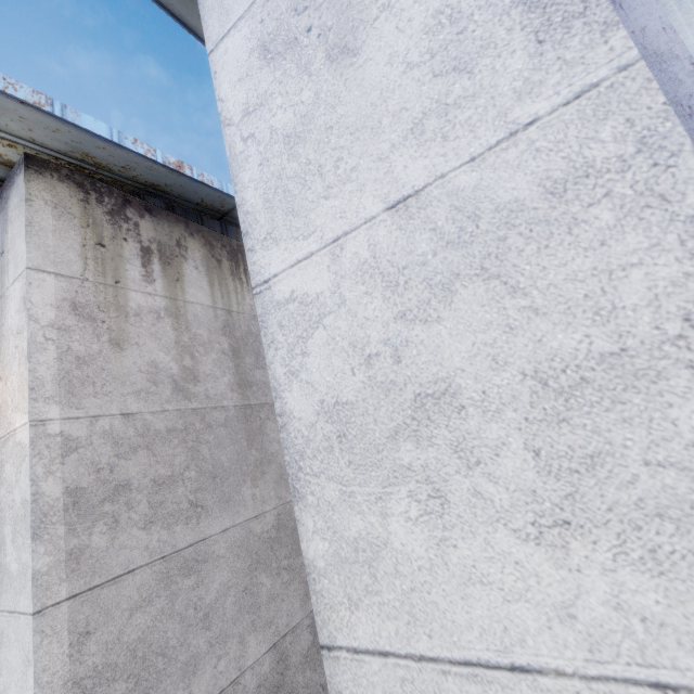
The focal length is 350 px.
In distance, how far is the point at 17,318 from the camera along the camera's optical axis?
10.2 ft

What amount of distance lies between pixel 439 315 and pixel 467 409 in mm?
294

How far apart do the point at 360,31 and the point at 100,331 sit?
343 cm

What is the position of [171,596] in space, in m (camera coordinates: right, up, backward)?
(-1.61, -2.30, -3.19)

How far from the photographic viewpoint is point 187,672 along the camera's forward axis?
10.1 ft

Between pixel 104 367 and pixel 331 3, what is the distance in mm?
3400

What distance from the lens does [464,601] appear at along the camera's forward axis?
3.17 feet

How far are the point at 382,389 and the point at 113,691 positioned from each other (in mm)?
3480

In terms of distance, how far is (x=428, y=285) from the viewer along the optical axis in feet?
3.60

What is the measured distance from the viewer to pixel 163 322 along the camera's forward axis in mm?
4039

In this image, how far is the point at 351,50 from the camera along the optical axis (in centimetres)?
134

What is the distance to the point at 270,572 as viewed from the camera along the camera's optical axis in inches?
162

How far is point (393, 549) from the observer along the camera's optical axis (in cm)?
109

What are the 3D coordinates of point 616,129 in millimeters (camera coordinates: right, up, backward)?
(676, 545, -870)

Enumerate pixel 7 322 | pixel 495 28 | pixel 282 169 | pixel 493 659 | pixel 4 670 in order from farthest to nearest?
pixel 7 322, pixel 4 670, pixel 282 169, pixel 495 28, pixel 493 659

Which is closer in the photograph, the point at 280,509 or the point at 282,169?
the point at 282,169

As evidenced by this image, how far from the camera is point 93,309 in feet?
11.3

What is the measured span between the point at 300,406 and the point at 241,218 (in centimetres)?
92

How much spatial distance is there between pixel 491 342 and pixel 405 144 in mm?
735

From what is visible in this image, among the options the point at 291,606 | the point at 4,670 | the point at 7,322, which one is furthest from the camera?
the point at 291,606

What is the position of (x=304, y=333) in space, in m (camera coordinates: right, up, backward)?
(-0.17, 0.05, -1.35)

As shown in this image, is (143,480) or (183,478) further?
(183,478)
